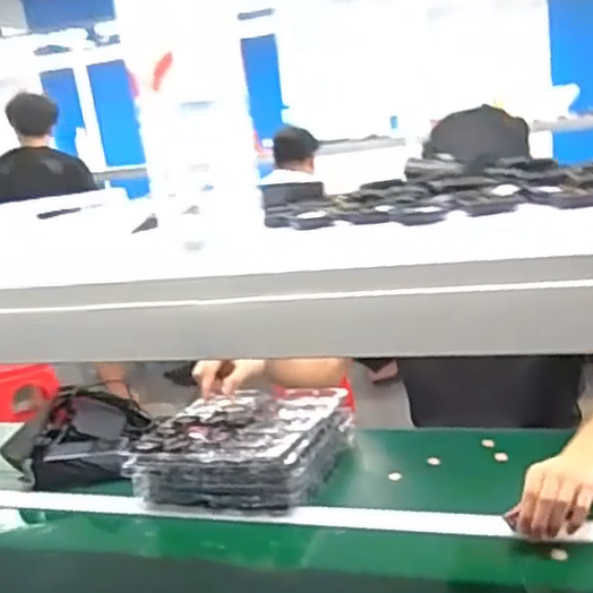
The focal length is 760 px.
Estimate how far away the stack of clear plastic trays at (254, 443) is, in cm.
119.4
